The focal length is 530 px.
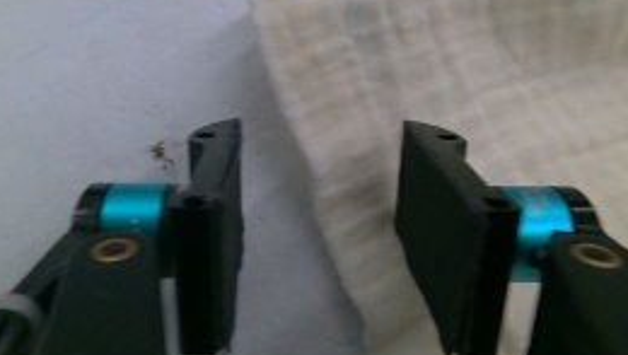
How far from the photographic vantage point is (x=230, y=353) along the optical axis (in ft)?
0.34

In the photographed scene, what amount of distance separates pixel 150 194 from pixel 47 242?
0.04 metres

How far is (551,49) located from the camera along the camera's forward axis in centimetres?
12.5

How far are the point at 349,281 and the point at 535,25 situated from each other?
7.5 centimetres

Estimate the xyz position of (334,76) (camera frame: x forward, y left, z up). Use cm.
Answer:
(10.6, -0.4, 2.1)

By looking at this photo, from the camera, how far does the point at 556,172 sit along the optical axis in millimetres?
108

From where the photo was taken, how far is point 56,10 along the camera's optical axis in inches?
4.82

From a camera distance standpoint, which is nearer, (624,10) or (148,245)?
(148,245)

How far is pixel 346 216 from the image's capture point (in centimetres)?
9.6

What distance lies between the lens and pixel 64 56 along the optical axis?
0.12 meters

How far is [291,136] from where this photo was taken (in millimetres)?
105

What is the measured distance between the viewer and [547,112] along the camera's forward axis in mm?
116

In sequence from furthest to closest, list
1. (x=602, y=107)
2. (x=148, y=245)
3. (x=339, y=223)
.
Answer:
(x=602, y=107), (x=339, y=223), (x=148, y=245)

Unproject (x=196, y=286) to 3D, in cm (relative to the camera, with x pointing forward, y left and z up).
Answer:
(7.4, 1.7, -1.5)

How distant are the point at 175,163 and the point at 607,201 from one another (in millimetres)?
88

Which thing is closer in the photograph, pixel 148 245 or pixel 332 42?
pixel 148 245

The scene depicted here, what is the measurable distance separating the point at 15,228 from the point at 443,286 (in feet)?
0.27

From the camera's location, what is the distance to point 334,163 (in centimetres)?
9.9

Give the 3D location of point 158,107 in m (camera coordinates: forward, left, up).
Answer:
(0.118, 0.036, 0.016)

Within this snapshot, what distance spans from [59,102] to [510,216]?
3.80 inches

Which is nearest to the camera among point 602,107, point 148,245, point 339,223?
point 148,245

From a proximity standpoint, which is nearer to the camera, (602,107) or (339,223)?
(339,223)

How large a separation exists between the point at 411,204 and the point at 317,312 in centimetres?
3.2
